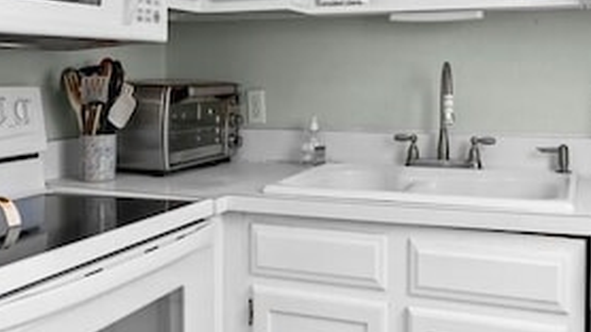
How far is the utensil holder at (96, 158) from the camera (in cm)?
207.2
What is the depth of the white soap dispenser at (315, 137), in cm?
246.3
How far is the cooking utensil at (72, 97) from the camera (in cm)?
214.6
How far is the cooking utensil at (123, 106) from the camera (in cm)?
214.5
